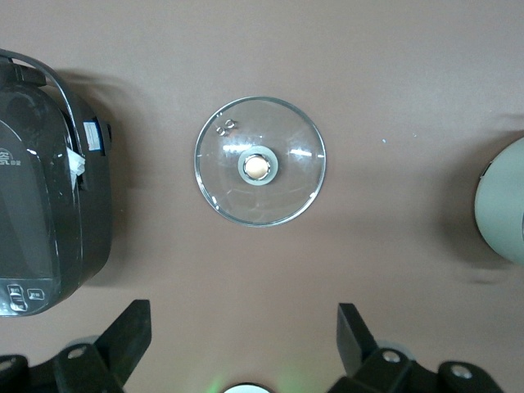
The lid at (x=260, y=151) lies at roughly 543 millimeters from the camera.
The lid at (x=260, y=151) is approximately 242 millimeters in width.
